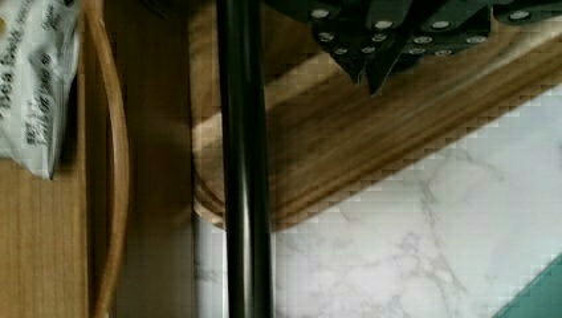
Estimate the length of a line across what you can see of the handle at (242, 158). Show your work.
Real size ≈ 2.0 cm
Opposite edges: (224, 159), (265, 158)
Apparent size = √((265 - 224)² + (159 - 158)²) = 41 px
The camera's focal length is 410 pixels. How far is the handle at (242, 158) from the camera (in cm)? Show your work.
Depth = focal length · real size / apparent size = 410 · 2.0 / 41 = 20.0 cm
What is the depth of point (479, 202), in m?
0.25
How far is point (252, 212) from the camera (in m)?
0.19
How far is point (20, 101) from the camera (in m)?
0.23
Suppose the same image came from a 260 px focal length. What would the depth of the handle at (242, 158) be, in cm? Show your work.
Depth = focal length · real size / apparent size = 260 · 2.0 / 41 = 12.7 cm
